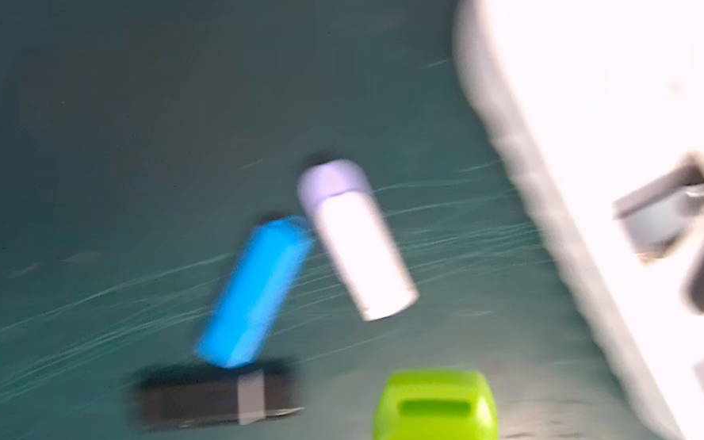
camera depth of the spot at [434, 153] ... 21.7cm
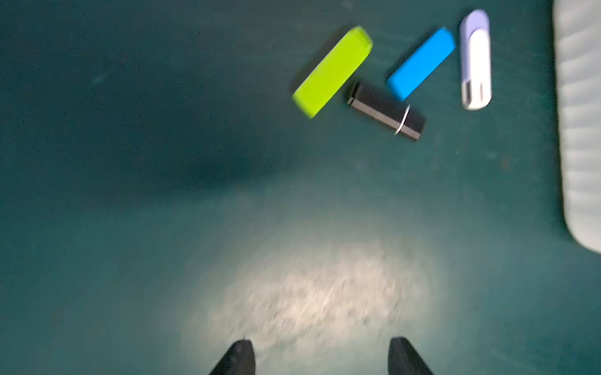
camera depth of the spot at [161, 280] ... 17.8cm
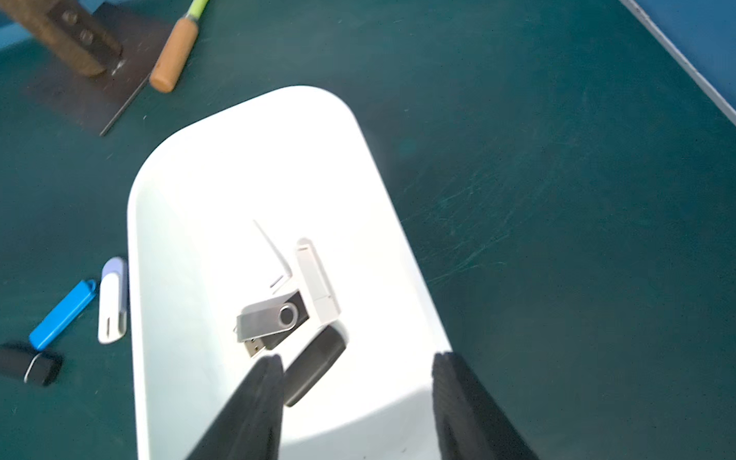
camera depth of the spot at [621, 205] ... 27.1cm
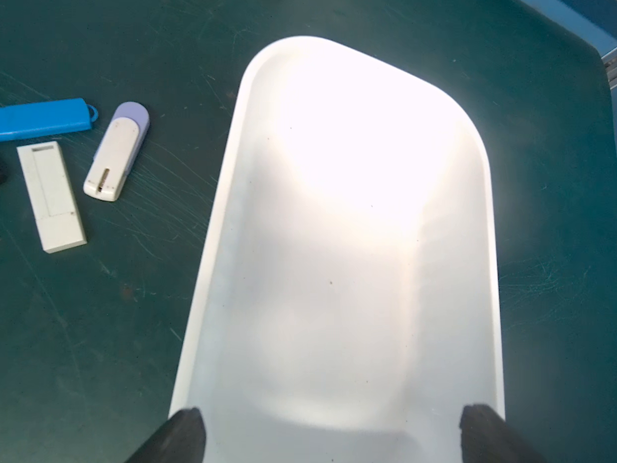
camera depth of the spot at [314, 296] ... 23.0cm
